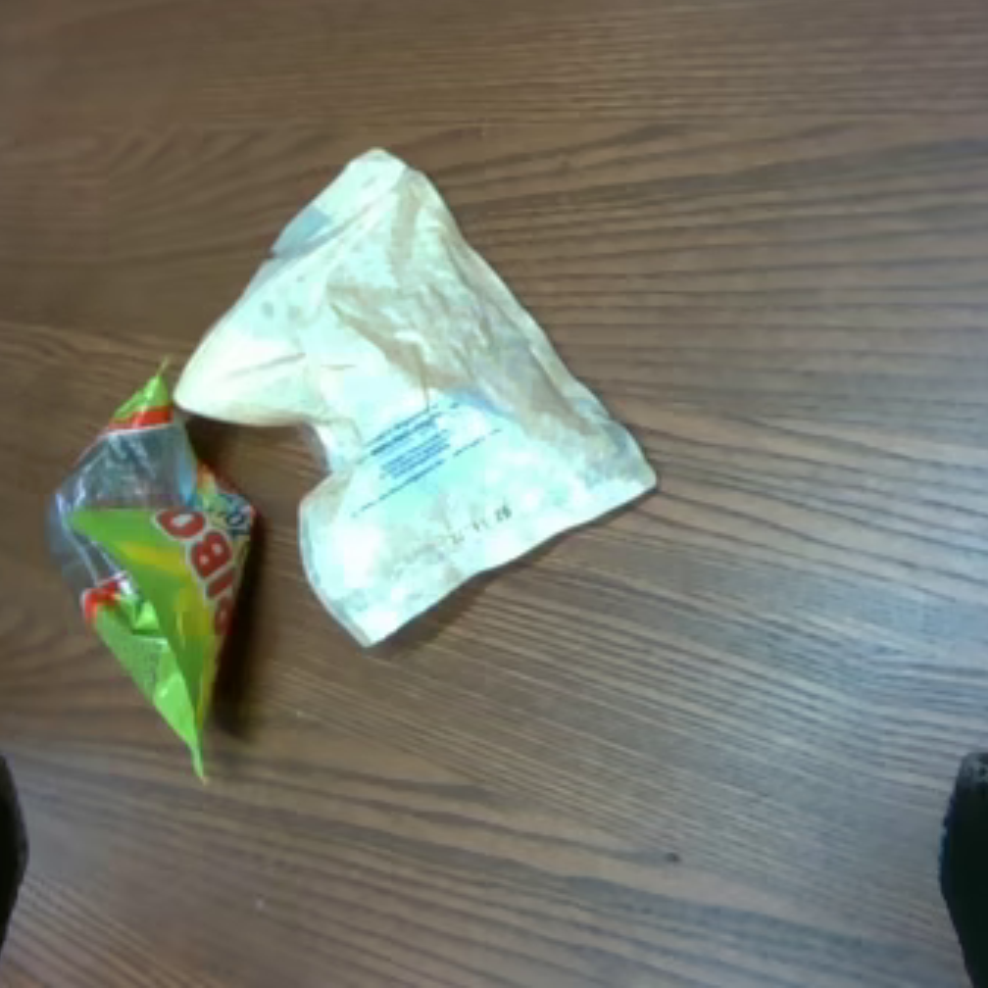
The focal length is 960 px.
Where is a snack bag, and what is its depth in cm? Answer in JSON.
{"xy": [148, 518], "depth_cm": 40.9}
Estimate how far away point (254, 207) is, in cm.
50.6
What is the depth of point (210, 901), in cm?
42.7
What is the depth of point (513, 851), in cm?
36.6
